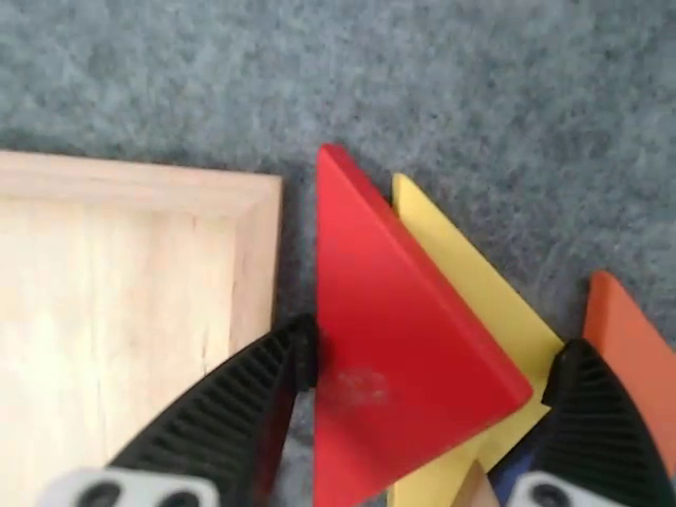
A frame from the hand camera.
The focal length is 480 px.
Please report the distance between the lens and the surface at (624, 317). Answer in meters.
Roughly 0.117 meters.
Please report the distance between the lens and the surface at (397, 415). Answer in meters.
Roughly 0.111 meters.
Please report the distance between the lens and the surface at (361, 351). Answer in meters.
Roughly 0.112 meters.
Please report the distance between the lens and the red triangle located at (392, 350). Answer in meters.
Roughly 0.109 meters.
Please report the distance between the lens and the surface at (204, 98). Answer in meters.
Roughly 0.115 meters.
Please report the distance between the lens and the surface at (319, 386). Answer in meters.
Roughly 0.119 meters.
